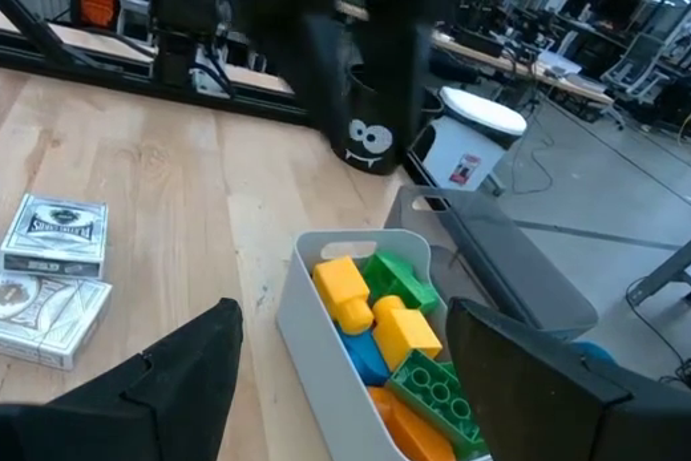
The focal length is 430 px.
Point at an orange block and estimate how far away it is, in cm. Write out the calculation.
Position in the image: (339, 280)
Edge pixels: (328, 262), (364, 330)
Size in the image = sqrt((364 - 328)^2 + (330 - 262)^2) = 77 px
True size ≈ 6.1 cm
Distance = focal length * true size / size in the image = 430 * 6.1 / 77 = 34.1 cm
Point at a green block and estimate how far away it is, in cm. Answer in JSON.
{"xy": [424, 384], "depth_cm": 30.1}
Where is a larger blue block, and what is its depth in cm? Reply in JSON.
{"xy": [362, 350], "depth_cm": 33.0}
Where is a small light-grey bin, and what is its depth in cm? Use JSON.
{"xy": [362, 449], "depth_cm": 25.4}
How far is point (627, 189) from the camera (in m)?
3.834
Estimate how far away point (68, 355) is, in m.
0.276
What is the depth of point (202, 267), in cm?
39.3
